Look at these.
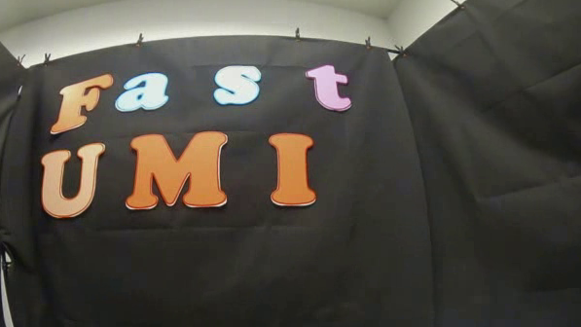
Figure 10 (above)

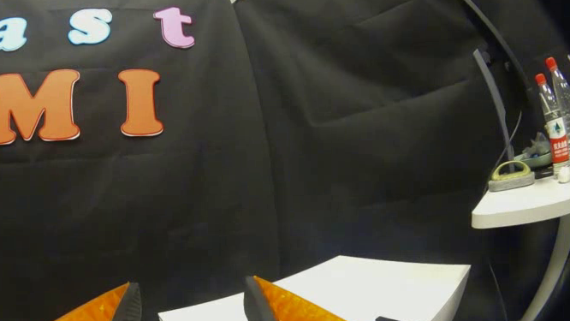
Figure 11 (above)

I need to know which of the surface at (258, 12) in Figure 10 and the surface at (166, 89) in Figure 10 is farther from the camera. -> the surface at (258, 12) in Figure 10
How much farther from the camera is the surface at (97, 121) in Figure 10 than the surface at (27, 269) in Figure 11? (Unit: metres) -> 0.6 metres
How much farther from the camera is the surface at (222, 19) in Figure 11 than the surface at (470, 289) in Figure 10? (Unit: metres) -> 0.3 metres
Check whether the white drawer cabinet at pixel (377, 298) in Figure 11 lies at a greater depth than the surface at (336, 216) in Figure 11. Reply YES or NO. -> NO
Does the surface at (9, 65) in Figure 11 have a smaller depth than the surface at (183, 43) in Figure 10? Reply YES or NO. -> YES
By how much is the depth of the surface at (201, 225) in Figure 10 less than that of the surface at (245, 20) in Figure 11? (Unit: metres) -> 0.2 metres
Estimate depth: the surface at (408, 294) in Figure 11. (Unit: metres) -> 0.4 metres
